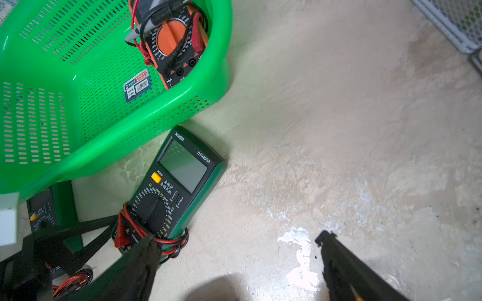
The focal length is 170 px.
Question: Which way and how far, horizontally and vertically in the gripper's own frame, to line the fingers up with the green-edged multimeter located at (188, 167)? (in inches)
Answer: left by 2.4 inches and down by 0.8 inches

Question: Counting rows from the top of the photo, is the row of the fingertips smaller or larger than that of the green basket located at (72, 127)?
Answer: larger

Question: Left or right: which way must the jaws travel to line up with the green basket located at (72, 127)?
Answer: left

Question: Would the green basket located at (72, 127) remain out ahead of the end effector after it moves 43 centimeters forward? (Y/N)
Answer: N

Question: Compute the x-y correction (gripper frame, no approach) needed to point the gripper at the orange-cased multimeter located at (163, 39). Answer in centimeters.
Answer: left by 9.8 centimeters and up by 10.9 centimeters

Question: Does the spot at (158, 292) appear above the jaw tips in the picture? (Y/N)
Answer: N

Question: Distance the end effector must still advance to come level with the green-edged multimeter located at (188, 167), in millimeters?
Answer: ~109 millimeters

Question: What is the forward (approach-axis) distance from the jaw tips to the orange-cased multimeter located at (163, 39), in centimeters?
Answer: ~19.1 centimeters

